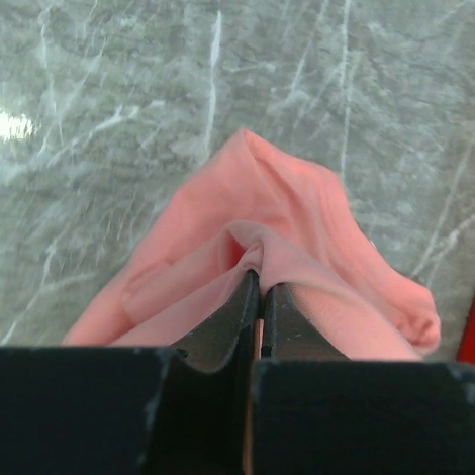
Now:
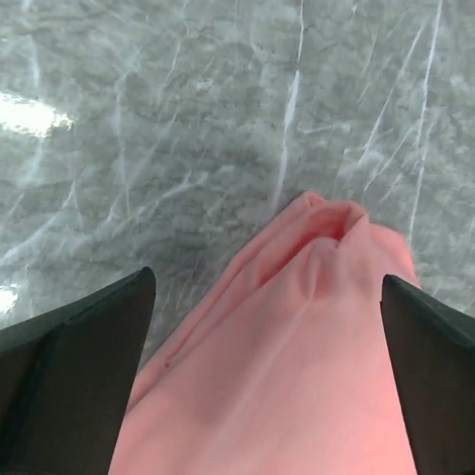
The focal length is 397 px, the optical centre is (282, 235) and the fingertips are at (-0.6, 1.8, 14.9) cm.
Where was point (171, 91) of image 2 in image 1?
[95, 26]
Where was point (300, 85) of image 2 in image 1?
[223, 25]
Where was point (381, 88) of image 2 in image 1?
[302, 31]
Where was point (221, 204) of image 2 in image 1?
[155, 138]
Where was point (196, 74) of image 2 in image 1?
[119, 10]
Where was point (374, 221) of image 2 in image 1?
[306, 158]
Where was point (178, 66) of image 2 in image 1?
[101, 2]
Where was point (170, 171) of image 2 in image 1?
[101, 104]
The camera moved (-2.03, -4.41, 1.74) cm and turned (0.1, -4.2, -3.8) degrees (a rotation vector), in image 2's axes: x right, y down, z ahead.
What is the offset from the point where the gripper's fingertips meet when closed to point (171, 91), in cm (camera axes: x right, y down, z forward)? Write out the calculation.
Match in image 1: (95, 26)
Lens distortion: small
With the camera's turn undone = (95, 26) rotated by (-0.1, 4.2, 3.8) degrees = (143, 22)
Parallax in y = 22 − 91 = -69 px
Pixels from centre = 22 − 235 = -213 px
Depth = (focal length × move down − pixels from centre × move ahead) / parallax = (397 × (-4.41) − (-213) × 1.74) / (-69) = (-1750.77 − (-370.62)) / (-69) = -1380.15 / (-69) = 20.0 cm
Right of the camera = (x − centre x) × depth / focal length = (171 − 282) × 20.0 / 397 = -5.6 cm
Down from the camera = (y − centre y) × depth / focal length = (91 − 235) × 20.0 / 397 = -7.3 cm
Offset = (right, down, depth) − fingertips = (-5.6, -7.3, 20.0) − (-0.6, 1.8, 14.9) = (-5.0, -9.1, 5.1) cm
Between the fingers? no
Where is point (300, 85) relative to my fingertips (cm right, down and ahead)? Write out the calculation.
Match in image 1: (223, 25)
Lens distortion: small
With the camera's turn undone = (223, 25) rotated by (-0.1, 4.2, 3.8) degrees = (266, 25)
Parallax in y = 25 − 85 = -60 px
Pixels from centre = 25 − 235 = -210 px
Depth = (focal length × move down − pixels from centre × move ahead) / parallax = (397 × (-4.41) − (-210) × 1.74) / (-60) = (-1750.77 − (-365.4)) / (-60) = -1385.37 / (-60) = 23.1 cm
Right of the camera = (x − centre x) × depth / focal length = (300 − 282) × 23.1 / 397 = 1.0 cm
Down from the camera = (y − centre y) × depth / focal length = (85 − 235) × 23.1 / 397 = -8.7 cm
Offset = (right, down, depth) − fingertips = (1.0, -8.7, 23.1) − (-0.6, 1.8, 14.9) = (1.6, -10.5, 8.2) cm
Between the fingers? no
